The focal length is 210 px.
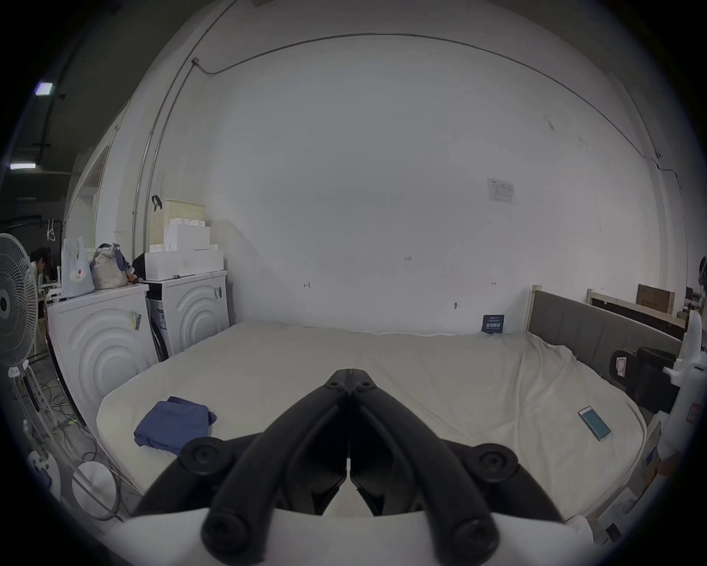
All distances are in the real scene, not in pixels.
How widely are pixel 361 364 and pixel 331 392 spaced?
2.725ft

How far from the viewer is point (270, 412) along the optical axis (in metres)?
0.52

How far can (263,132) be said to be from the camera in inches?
49.59

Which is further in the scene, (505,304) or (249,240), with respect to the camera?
(249,240)

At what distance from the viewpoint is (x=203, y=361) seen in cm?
72.2

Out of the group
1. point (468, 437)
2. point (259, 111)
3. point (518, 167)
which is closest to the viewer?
point (468, 437)

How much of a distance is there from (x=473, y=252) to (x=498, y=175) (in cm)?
60.2

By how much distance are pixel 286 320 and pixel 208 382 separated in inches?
32.48

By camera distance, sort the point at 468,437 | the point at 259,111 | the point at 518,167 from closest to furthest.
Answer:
1. the point at 468,437
2. the point at 518,167
3. the point at 259,111

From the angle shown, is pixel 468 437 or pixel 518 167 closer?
pixel 468 437

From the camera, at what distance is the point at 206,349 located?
0.82m

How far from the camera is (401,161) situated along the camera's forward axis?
1.18 metres

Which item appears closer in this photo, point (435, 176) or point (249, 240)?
point (435, 176)

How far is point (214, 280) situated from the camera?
1181 mm

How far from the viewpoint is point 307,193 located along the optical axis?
50.61 inches

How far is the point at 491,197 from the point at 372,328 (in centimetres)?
119.7

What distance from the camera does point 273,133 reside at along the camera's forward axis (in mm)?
1254

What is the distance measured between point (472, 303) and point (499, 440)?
3.251ft

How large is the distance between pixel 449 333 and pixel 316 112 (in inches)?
72.53

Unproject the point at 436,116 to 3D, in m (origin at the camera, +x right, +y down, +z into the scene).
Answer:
(0.583, -1.182, 1.090)

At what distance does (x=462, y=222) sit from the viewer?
3.883 ft

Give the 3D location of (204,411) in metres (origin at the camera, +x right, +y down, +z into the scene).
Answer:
(-0.458, 0.391, 0.453)

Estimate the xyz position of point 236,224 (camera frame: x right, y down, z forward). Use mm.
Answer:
(-888, -445, 1382)
